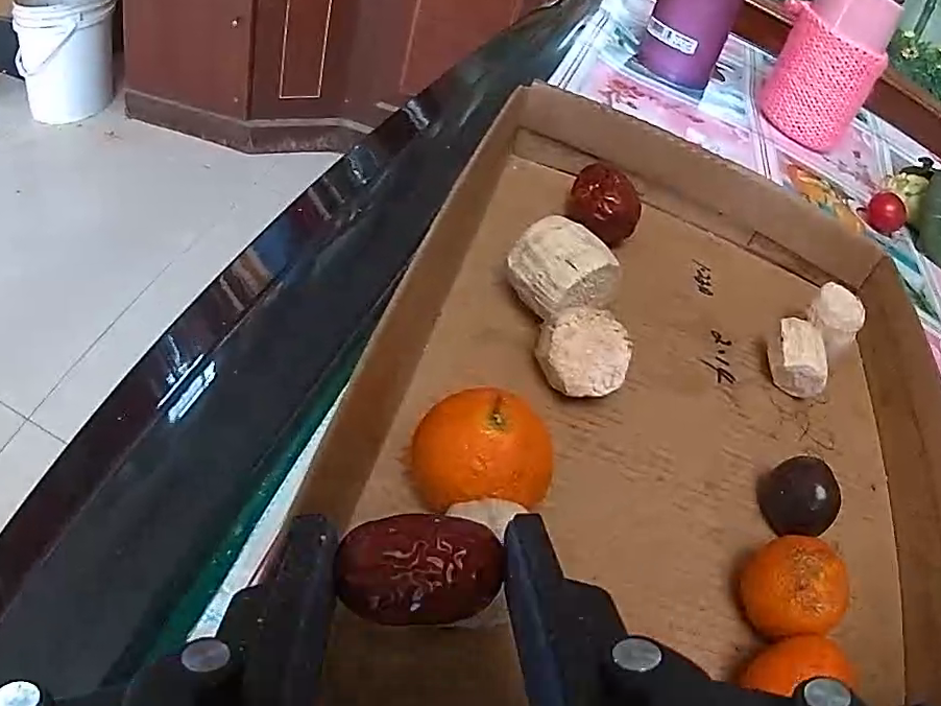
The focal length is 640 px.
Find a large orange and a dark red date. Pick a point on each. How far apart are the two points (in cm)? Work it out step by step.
Large orange: pixel (479, 445), depth ≈ 14.8 cm
Dark red date: pixel (404, 567), depth ≈ 11.1 cm
Difference in the image plane ≈ 2.4 cm
Depth difference = 14.8 − 11.1 = 3.7 cm
Distance = √(difference in the image plane² + depth difference²) = √(2.4² + 3.7²) = 4.4 cm
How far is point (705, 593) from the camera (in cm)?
16.1
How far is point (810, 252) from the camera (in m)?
0.272
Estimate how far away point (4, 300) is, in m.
1.100
